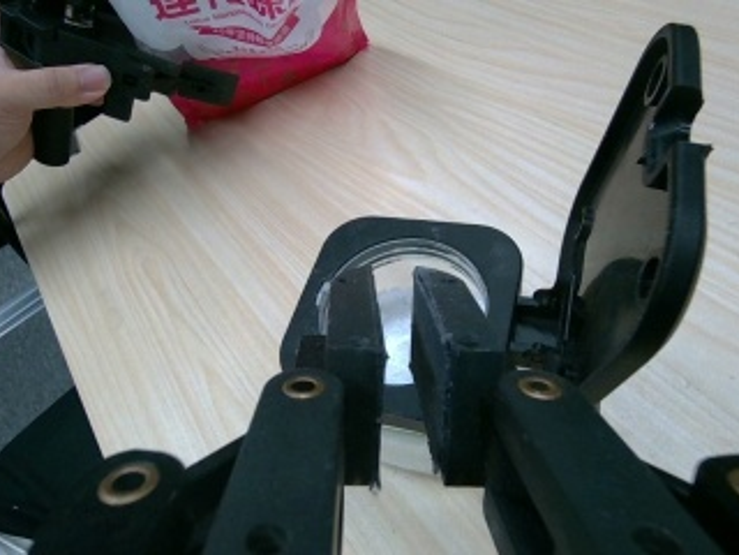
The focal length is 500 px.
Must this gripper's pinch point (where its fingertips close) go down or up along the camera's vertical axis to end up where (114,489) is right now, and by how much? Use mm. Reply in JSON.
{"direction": "down", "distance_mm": 18}

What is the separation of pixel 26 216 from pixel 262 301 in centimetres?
24.3

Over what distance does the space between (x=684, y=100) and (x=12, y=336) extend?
1.440m

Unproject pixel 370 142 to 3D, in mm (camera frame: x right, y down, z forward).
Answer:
(0, -92, 344)

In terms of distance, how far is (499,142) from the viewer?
0.316 meters

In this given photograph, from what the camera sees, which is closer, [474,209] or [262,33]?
[474,209]

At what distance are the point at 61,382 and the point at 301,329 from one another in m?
1.136

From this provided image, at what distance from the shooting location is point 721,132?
11.09 inches

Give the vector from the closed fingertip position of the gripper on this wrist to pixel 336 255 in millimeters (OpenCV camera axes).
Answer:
(-17, -15, 76)

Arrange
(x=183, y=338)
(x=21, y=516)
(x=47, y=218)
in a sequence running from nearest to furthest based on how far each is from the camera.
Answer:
(x=183, y=338), (x=21, y=516), (x=47, y=218)

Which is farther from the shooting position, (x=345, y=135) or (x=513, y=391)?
(x=345, y=135)

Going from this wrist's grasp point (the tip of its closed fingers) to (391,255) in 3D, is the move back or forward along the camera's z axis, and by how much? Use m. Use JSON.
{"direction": "forward", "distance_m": 0.078}

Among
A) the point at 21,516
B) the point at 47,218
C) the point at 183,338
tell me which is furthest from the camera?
the point at 47,218

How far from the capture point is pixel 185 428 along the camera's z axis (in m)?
0.254

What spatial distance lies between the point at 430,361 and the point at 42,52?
307 mm

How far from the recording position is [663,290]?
7.3cm

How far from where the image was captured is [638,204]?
80mm

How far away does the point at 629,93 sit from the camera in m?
0.096

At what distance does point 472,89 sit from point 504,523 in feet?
1.082

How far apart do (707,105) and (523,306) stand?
228 millimetres

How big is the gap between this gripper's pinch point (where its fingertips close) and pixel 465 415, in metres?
0.039

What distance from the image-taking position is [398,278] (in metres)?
0.194

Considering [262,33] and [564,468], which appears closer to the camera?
[564,468]

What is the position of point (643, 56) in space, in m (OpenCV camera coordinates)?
(0.049, -0.040, 0.092)

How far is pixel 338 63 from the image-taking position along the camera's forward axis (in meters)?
0.400

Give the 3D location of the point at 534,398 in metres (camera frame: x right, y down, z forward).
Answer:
(0.023, 0.017, 0.070)

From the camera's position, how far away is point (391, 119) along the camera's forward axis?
352mm
